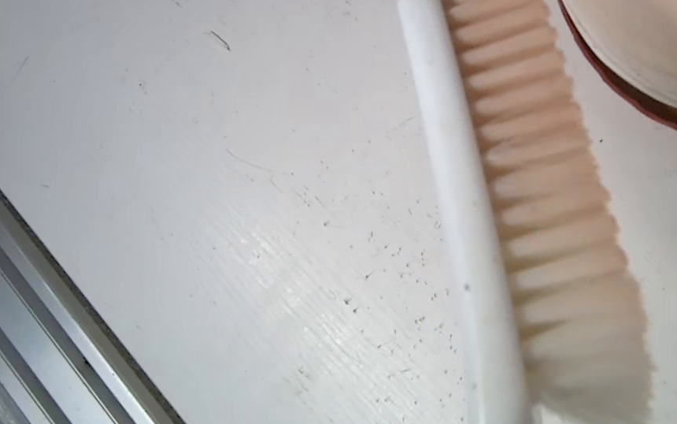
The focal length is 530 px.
**Question:** camera to the white scrub brush @ 471,206 distance pls
I need it in mm. Return JSON.
**Answer:** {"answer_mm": 84}

**Question:** Let me know the depth of the spot at 99,139. I need it in mm. Return JSON.
**Answer:** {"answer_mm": 375}

**Question:** Work out how far the spot at 480,184 is from the camera's viewpoint. I need it in mm. Return JSON.
**Answer:** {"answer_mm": 85}

**Question:** What's the depth to the spot at 69,302 in mm? Return JSON.
**Answer:** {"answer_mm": 379}

**Question:** Is the spot at 138,232 further away from the camera than the spot at 412,418? Return JSON.
**Answer:** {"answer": true}

**Question:** Does the spot at 308,294 fall at a range of less than 200 millimeters from the camera? Return JSON.
**Answer:** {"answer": false}

